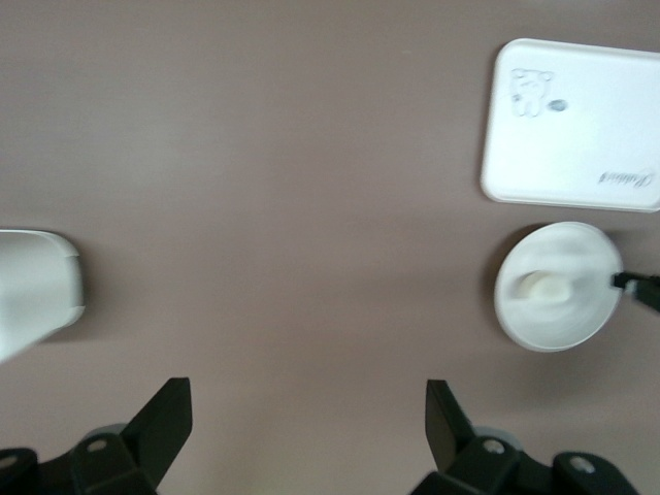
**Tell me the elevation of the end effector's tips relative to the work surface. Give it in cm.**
41.1 centimeters

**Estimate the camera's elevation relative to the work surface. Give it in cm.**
56.2 centimeters

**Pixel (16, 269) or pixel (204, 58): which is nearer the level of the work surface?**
Pixel (204, 58)

